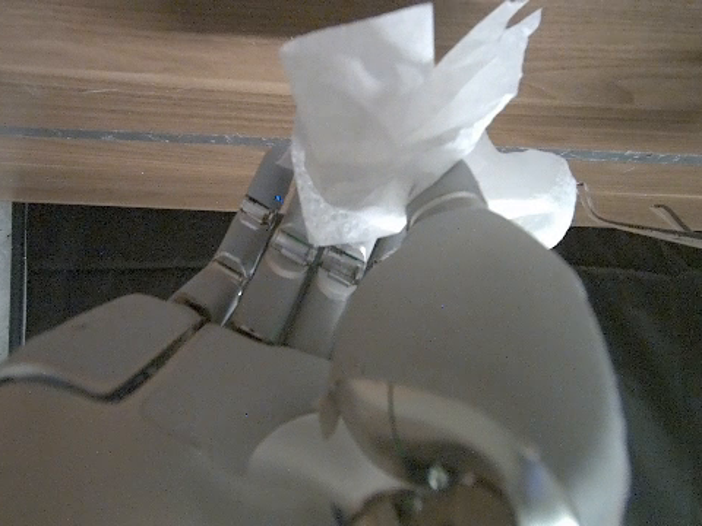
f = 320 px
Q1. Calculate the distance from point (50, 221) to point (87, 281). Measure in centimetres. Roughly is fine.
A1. Roughly 12 cm.

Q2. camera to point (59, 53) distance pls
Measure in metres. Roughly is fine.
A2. Roughly 0.19 m.

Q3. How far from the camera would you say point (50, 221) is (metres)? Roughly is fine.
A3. Roughly 0.52 m.

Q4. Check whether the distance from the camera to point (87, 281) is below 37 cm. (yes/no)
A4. No.

